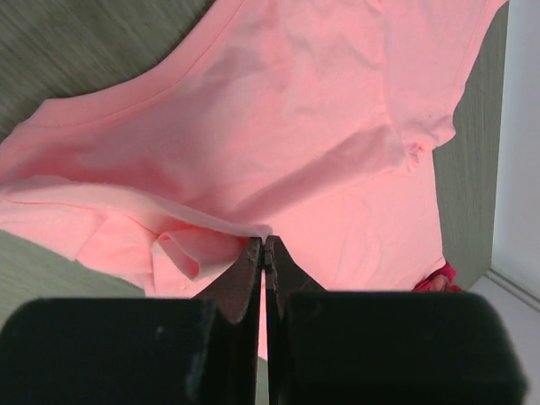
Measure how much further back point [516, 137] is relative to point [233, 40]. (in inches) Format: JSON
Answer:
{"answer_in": 10.7}
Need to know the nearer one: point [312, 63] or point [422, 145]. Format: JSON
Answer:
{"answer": "point [312, 63]"}
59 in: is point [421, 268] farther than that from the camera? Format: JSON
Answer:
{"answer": false}
